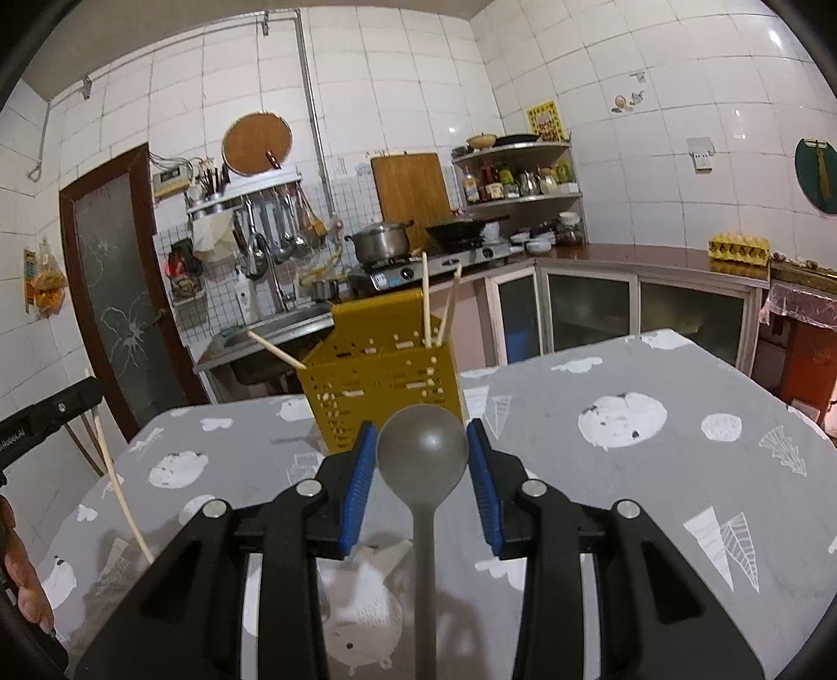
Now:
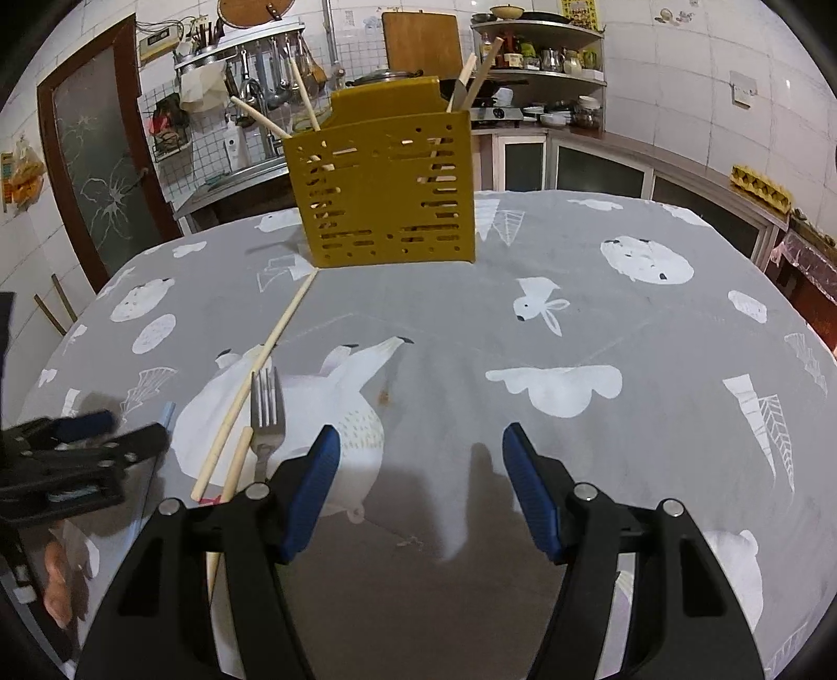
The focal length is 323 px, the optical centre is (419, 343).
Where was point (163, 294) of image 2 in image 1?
[199, 471]
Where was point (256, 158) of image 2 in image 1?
[267, 311]
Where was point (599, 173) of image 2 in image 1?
[588, 293]
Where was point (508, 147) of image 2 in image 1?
[501, 286]
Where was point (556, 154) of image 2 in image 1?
[546, 283]
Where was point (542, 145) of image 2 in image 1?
[532, 277]
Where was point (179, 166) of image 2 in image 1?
[195, 312]
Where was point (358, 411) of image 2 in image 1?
[382, 597]
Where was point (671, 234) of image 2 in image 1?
[649, 374]
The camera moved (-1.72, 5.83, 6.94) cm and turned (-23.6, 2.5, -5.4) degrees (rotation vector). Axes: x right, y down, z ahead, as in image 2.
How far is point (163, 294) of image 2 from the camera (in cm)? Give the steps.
Same point in image 1: (199, 471)
Lens distortion: too large to triangulate
Estimated depth ~ 30.5 cm
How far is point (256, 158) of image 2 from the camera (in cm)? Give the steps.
Same point in image 1: (267, 311)
Lens distortion: too large to triangulate
Estimated depth ~ 118.1 cm
